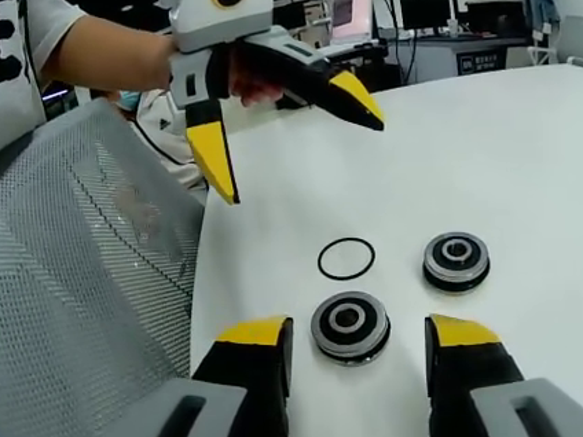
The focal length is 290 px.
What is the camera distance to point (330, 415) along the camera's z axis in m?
0.12

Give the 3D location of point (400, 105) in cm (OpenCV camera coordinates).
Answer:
(20.1, -21.2, 48.7)

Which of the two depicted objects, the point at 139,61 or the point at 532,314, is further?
the point at 139,61

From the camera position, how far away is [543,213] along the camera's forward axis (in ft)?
0.56

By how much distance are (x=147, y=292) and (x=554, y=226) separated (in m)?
0.33

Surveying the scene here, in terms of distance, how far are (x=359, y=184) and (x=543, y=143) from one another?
241 millimetres

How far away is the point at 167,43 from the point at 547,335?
371 millimetres

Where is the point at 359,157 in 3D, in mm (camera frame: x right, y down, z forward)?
(83, -75, 345)

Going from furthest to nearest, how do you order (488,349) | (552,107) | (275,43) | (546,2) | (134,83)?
1. (546,2)
2. (552,107)
3. (134,83)
4. (275,43)
5. (488,349)

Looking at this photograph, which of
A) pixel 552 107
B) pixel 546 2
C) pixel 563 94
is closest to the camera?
pixel 552 107

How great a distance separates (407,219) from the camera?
0.23 meters

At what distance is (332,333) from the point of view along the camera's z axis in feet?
0.47

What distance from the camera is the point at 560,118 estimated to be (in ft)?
0.92

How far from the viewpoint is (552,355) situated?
9.3 centimetres

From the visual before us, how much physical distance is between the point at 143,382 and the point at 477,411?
203mm

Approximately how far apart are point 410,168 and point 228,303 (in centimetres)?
22.6

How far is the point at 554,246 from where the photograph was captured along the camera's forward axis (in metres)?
0.14

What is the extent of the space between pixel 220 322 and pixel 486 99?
0.54 meters

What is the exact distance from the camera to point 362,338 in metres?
0.14

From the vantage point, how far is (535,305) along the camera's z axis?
0.12 metres

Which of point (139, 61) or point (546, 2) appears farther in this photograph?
point (546, 2)

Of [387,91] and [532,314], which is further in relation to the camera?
[387,91]

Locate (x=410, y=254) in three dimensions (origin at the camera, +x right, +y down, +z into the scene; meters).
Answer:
(0.083, 0.027, 0.193)
